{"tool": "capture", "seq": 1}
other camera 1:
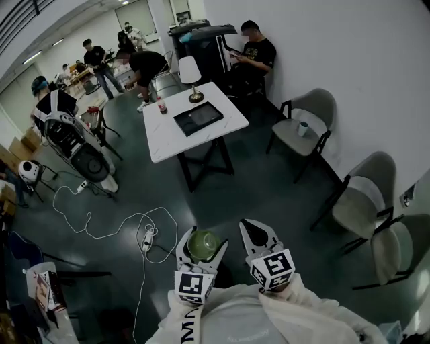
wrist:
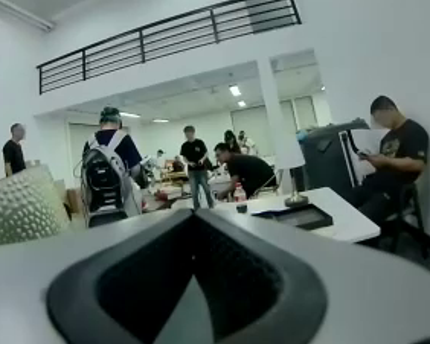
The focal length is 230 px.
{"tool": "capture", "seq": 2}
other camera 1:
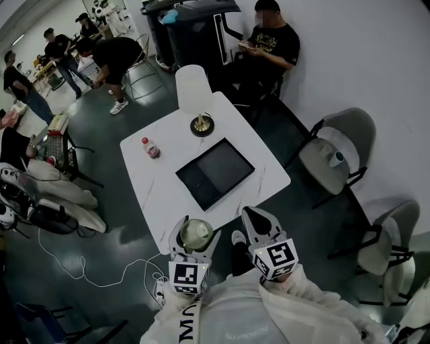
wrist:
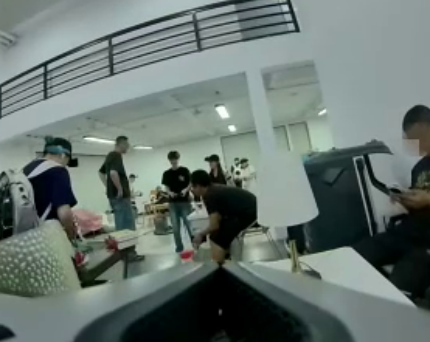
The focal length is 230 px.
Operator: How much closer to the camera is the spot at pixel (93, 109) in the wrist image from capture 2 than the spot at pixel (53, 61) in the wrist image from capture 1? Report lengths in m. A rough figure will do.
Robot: 0.9 metres
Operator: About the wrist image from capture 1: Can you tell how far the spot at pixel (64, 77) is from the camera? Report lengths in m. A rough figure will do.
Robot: 4.3 metres
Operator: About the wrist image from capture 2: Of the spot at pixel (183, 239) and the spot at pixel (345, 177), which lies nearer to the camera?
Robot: The spot at pixel (345, 177)
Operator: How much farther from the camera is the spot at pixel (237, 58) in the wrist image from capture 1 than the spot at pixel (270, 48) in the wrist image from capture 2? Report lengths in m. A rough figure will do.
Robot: 0.6 metres
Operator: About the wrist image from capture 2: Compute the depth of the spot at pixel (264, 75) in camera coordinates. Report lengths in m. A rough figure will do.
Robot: 3.3 metres
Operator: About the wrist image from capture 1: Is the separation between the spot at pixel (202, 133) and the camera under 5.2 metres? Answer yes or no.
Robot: No
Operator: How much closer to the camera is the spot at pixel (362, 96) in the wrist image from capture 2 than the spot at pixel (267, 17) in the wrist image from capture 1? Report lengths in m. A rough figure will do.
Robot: 1.6 metres
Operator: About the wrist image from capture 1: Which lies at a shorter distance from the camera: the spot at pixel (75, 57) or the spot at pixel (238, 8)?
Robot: The spot at pixel (238, 8)
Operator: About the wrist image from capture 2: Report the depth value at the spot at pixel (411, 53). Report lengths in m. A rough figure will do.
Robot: 1.1 metres
